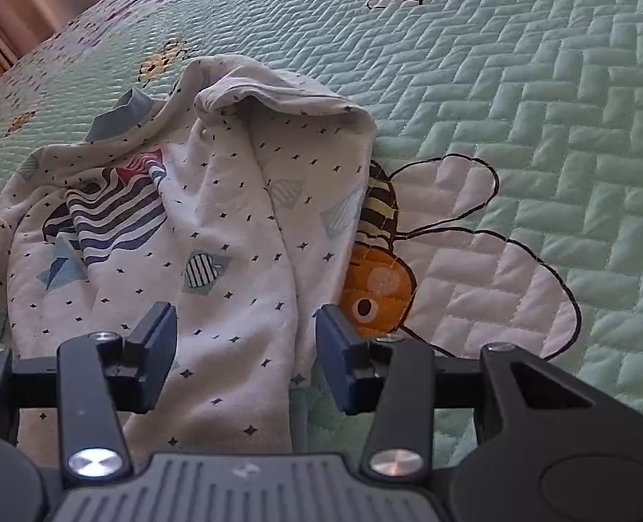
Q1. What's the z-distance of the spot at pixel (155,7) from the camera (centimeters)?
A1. approximately 92 cm

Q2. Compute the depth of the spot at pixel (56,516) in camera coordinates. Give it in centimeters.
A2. approximately 5 cm

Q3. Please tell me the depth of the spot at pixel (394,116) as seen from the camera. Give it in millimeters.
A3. approximately 283 mm

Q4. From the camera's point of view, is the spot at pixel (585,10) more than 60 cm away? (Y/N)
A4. N

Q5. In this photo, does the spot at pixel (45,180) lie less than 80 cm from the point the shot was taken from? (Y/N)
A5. Y

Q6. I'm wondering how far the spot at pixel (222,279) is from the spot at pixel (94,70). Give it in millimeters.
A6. approximately 661 mm

